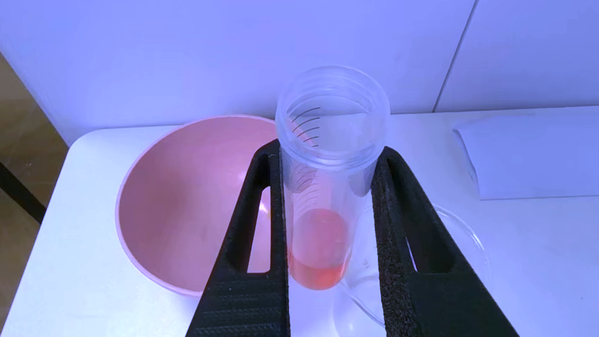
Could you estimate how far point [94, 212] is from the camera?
13.6 in.
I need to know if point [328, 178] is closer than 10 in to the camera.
Yes.
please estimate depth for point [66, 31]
12.4 in.
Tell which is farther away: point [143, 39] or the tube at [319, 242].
Point [143, 39].
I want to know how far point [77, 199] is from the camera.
13.9 in.
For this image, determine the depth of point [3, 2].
11.4 in.
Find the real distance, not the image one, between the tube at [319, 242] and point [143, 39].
10.8 in.
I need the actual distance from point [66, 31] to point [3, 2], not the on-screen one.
1.7 in.
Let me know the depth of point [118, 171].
14.7 in.
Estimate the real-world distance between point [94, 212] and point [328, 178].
12.1 in.
